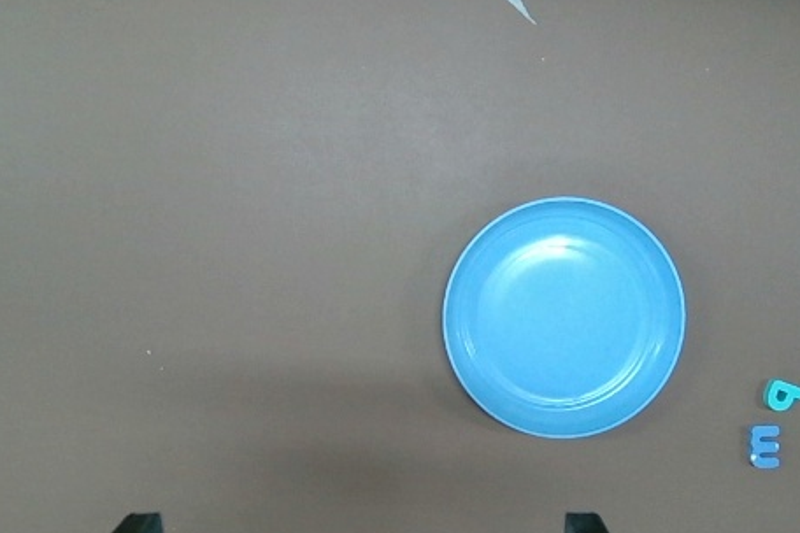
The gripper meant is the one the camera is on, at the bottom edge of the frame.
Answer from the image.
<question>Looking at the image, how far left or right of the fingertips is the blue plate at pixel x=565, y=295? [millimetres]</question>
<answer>140 mm to the right.</answer>
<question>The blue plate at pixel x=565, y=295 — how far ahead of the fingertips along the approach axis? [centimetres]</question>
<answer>Approximately 40.2 cm.</answer>
